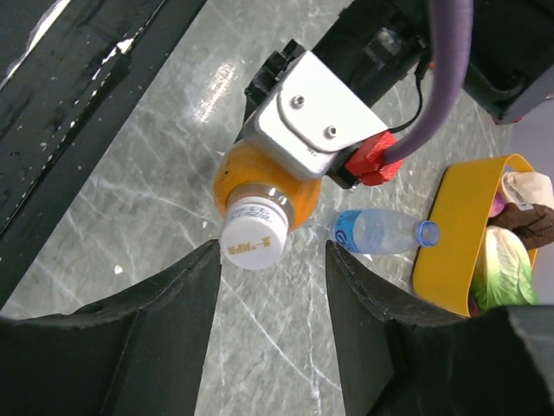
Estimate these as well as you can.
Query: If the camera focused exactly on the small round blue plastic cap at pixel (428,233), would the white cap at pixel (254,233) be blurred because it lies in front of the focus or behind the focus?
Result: in front of the focus
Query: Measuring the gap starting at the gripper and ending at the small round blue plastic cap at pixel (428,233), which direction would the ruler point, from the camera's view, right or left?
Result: right
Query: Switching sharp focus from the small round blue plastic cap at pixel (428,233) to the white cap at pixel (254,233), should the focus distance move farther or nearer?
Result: nearer
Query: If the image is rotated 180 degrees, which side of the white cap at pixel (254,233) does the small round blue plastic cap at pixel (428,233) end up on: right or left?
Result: left
